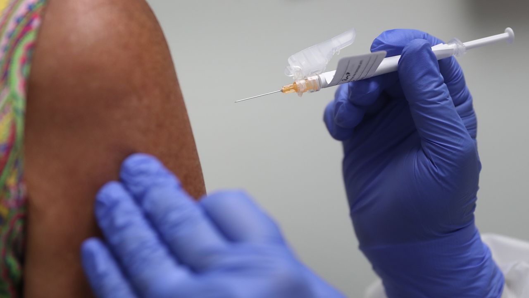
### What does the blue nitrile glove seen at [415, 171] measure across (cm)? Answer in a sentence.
Edge to edge, the blue nitrile glove seen at [415, 171] spans 8.2 cm.

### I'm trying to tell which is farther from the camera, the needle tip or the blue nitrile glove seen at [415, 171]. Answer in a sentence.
Comparing how far the needle tip and the blue nitrile glove seen at [415, 171] are from the camera, the farther is the blue nitrile glove.

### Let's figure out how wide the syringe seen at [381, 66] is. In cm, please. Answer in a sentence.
The span of the syringe seen at [381, 66] from edge to edge is 1.0 cm.

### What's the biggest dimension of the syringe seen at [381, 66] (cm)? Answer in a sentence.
In real life, the syringe seen at [381, 66] is about 15.1 cm long.

